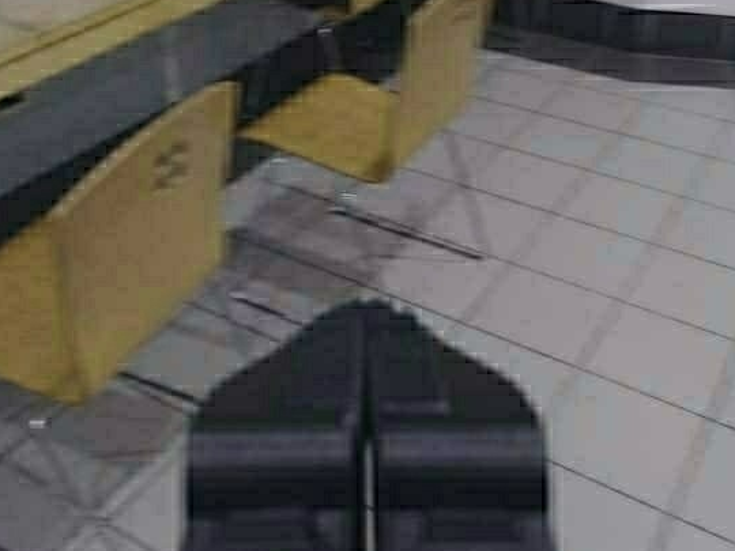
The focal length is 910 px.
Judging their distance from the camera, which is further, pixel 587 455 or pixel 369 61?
pixel 369 61

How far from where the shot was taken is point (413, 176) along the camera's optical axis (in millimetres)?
2443

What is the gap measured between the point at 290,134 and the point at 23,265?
0.602 meters

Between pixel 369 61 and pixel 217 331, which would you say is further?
pixel 369 61

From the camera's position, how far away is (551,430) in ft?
5.565

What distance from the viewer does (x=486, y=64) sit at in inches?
118.66

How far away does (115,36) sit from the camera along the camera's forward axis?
5.568ft

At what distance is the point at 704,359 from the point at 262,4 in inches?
61.80

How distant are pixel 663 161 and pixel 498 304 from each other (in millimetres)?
816

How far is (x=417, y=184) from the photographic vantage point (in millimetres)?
2405

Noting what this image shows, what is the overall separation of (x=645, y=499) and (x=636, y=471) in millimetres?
67

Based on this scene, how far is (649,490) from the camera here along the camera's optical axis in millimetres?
1573

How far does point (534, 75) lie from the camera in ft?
9.614

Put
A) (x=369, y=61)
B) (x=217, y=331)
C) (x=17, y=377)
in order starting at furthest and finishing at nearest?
(x=369, y=61) → (x=217, y=331) → (x=17, y=377)

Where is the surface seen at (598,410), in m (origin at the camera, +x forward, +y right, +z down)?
(1.732, 0.444, 0.260)

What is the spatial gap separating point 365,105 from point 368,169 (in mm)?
257

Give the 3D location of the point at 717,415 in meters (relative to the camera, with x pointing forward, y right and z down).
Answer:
(1.719, 0.672, 0.269)

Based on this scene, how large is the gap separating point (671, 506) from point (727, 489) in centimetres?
11.5

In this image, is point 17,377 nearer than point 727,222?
Yes

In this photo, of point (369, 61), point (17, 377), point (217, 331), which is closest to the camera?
point (17, 377)

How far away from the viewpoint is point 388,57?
302.3 centimetres

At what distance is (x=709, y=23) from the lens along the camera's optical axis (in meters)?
2.952

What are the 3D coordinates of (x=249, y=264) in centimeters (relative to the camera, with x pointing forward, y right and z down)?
(213.3, -27.8, -2.6)
